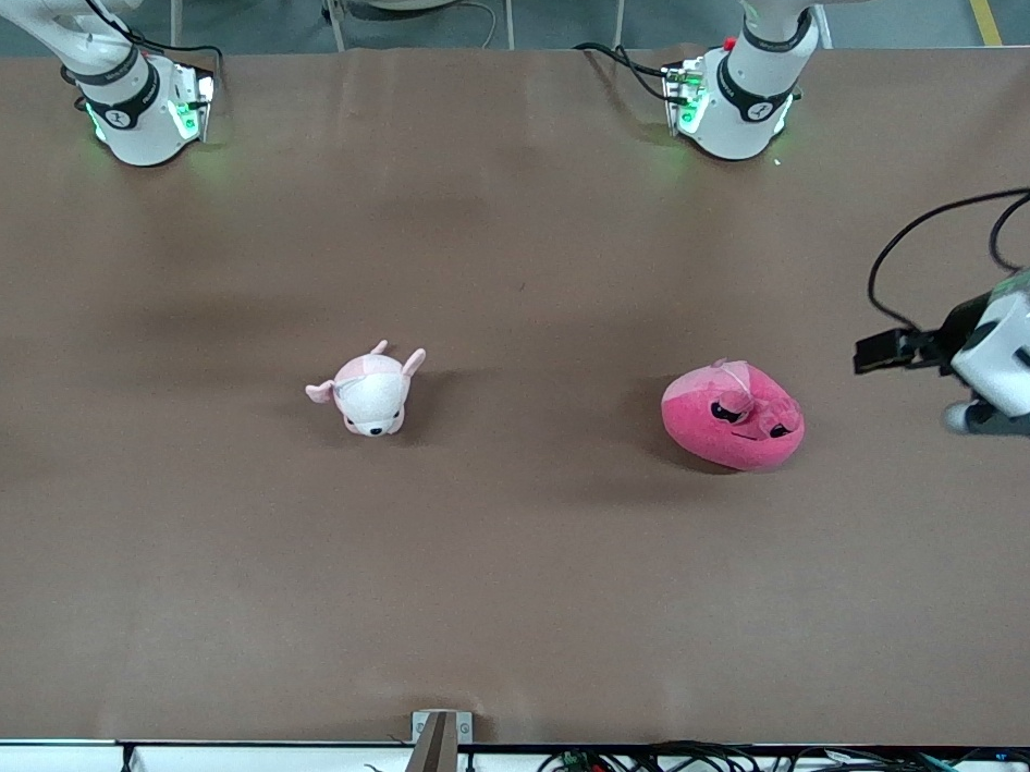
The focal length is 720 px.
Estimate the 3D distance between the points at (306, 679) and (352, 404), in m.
0.388
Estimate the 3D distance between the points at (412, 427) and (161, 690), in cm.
50.7
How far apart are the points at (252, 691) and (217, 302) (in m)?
0.609
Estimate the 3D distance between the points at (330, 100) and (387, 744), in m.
1.085
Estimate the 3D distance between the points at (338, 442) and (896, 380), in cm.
88.1
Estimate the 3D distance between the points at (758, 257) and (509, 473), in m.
0.568
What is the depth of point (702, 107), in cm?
124.6
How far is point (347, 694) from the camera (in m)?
0.982
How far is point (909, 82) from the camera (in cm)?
133.7
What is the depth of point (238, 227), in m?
1.246
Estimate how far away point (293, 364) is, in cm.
115.6
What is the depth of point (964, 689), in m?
0.965
